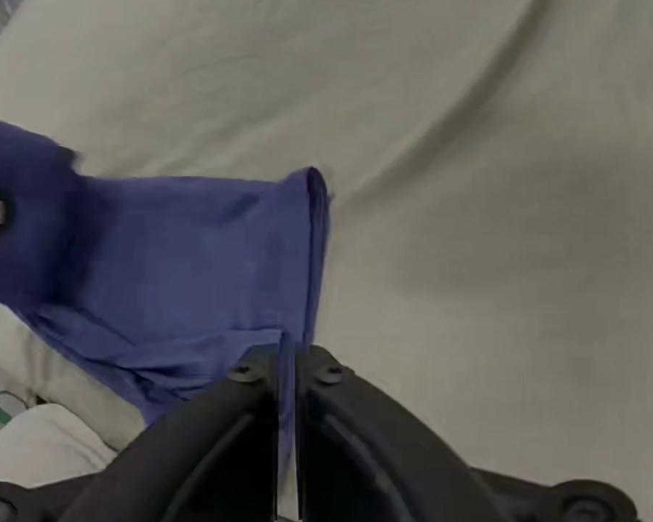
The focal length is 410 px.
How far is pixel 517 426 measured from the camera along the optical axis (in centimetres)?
20.7

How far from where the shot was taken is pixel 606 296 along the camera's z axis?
8.23 inches

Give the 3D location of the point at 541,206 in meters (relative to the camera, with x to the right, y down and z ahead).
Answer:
(0.134, -0.028, 0.235)

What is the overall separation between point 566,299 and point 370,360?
120 millimetres

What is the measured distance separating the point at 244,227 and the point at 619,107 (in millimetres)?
286

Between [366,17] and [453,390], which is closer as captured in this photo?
[453,390]

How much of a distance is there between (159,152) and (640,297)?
40.8cm

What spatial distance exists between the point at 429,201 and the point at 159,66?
1.187 ft

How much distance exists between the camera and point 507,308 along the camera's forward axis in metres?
0.23

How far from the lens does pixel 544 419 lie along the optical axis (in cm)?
20.3

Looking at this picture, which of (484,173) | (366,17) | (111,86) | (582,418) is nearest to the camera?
(582,418)

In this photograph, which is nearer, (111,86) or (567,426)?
(567,426)

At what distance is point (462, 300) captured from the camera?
239 mm

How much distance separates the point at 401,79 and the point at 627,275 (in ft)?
0.70

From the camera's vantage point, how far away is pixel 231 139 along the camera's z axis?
13.37 inches

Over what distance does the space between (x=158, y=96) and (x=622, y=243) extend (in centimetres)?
44.5

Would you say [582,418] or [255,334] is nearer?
[582,418]

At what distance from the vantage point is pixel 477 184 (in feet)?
0.83

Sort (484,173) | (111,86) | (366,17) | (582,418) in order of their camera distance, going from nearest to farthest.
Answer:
1. (582,418)
2. (484,173)
3. (366,17)
4. (111,86)

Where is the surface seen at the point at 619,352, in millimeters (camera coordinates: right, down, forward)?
(164, 60, 198)

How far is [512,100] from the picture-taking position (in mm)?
259

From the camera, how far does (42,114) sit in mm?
503

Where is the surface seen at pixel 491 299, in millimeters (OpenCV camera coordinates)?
(96, 26, 233)
